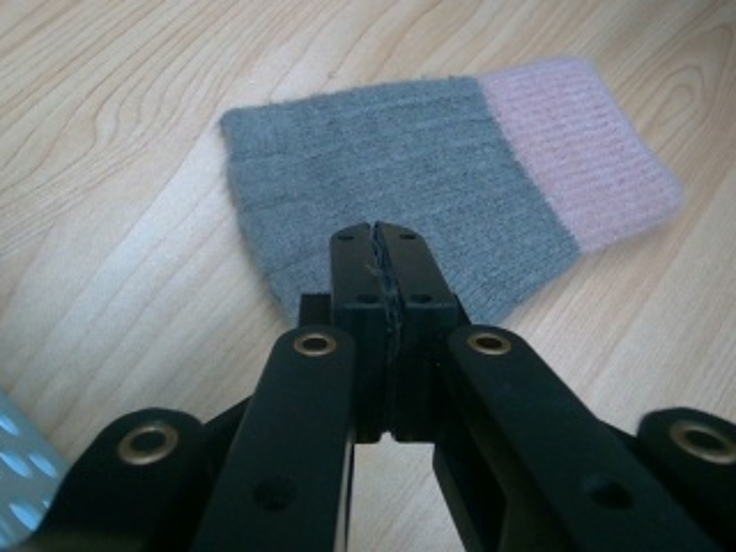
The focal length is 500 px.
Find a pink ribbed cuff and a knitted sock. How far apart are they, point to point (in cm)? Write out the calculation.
Pink ribbed cuff: pixel (612, 192), depth ≈ 18.5 cm
Knitted sock: pixel (497, 159), depth ≈ 18.7 cm
Offset in the image plane ≈ 4.4 cm
Depth offset = 18.7 − 18.5 = 0.2 cm
Total distance = √(offset in the image plane² + depth offset²) = √(4.4² + 0.2²) = 4.4 cm
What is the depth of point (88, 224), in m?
0.172
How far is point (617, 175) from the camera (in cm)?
18.7
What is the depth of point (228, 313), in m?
0.167
